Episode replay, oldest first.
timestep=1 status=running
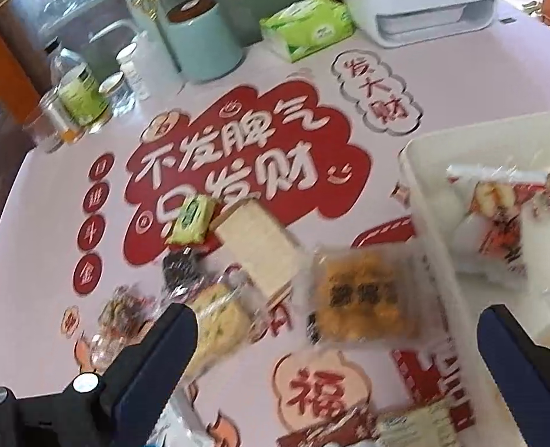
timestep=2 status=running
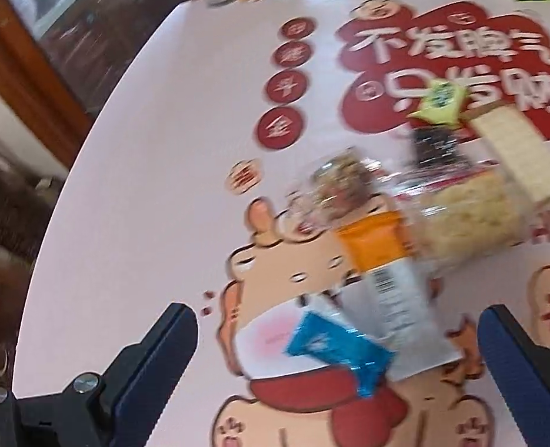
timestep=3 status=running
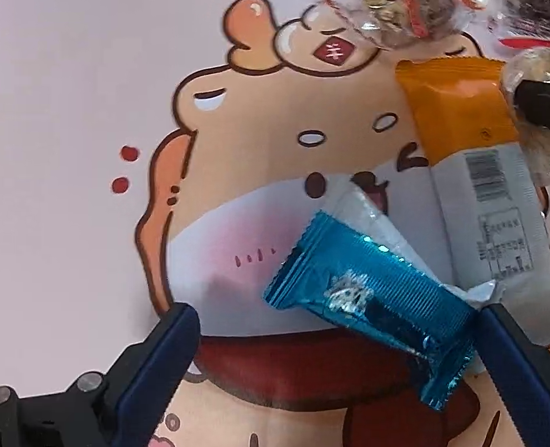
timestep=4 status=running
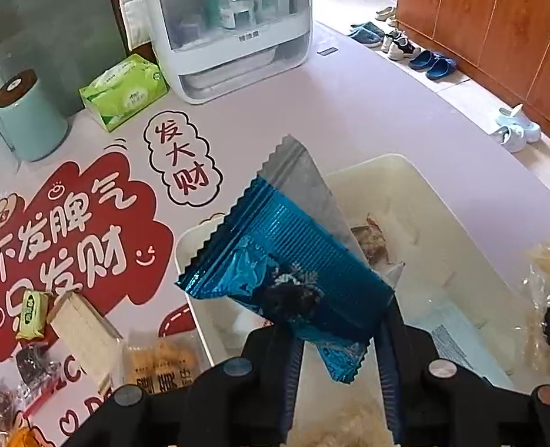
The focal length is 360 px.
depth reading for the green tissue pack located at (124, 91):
50.2 cm.
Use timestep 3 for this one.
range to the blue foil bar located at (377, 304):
10.3 cm.
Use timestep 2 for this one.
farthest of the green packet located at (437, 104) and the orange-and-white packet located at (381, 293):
The green packet.
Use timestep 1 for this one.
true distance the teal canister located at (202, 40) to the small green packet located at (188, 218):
30.0 cm.
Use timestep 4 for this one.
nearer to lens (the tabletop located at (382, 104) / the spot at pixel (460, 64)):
The tabletop located at (382, 104).
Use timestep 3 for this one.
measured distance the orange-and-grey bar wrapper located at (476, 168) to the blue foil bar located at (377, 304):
6.0 cm.
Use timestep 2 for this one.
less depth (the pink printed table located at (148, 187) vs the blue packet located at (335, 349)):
The blue packet.
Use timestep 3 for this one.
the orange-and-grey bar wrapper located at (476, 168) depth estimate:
11.1 cm.
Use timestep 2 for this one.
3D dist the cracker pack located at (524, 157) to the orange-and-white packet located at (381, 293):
17.7 cm.
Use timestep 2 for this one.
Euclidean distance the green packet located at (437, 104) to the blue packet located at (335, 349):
23.8 cm.
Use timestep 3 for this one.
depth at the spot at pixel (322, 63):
14.1 cm.
